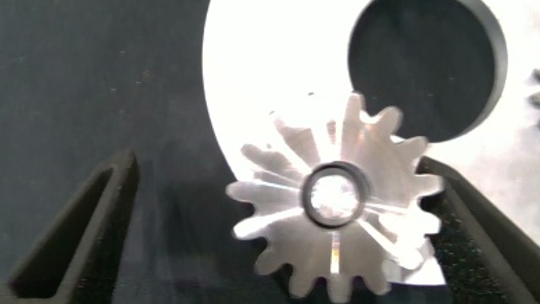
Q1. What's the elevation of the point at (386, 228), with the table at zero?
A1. Approx. 4.1 centimeters.

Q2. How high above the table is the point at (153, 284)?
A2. Approx. 0.0 centimeters.

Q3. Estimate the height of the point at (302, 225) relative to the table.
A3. Approx. 3.9 centimeters.

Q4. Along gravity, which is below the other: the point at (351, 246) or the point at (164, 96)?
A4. The point at (164, 96).

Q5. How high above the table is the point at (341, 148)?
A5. Approx. 3.9 centimeters.

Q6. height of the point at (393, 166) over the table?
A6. Approx. 3.9 centimeters.

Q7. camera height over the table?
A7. Approx. 14.0 centimeters.

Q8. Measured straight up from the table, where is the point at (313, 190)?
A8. Approx. 3.9 centimeters.

